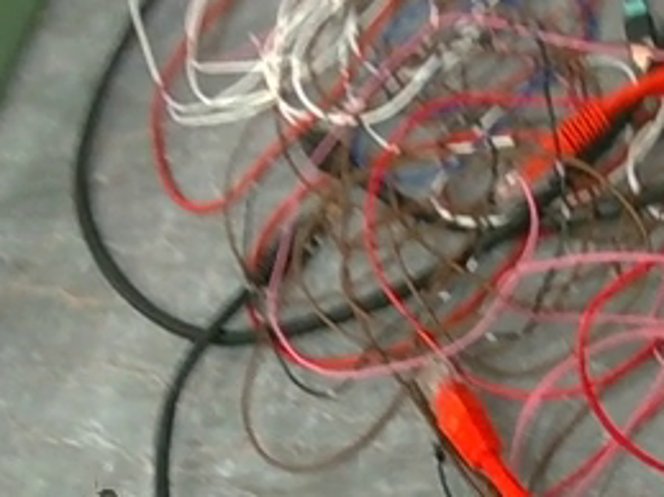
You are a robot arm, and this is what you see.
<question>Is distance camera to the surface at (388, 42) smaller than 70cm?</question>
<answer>Yes</answer>
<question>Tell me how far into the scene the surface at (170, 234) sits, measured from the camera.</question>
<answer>45.7cm</answer>
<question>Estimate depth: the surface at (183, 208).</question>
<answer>46.0cm</answer>
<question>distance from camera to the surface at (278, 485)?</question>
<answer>35.0cm</answer>
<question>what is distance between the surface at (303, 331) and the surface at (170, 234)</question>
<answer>10.9cm</answer>
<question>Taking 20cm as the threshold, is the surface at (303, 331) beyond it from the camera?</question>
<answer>Yes</answer>
